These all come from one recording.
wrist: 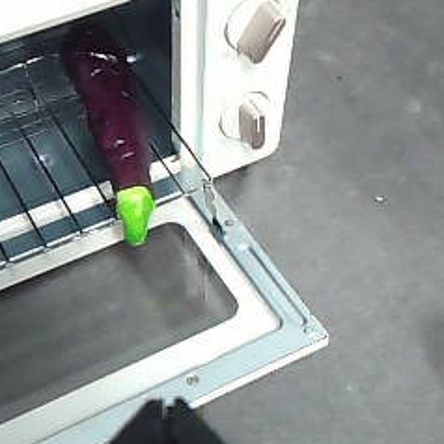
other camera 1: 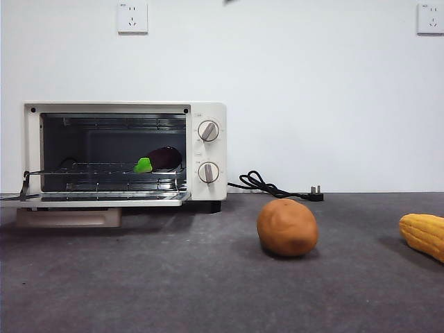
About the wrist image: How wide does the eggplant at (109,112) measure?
Around 1.2 in
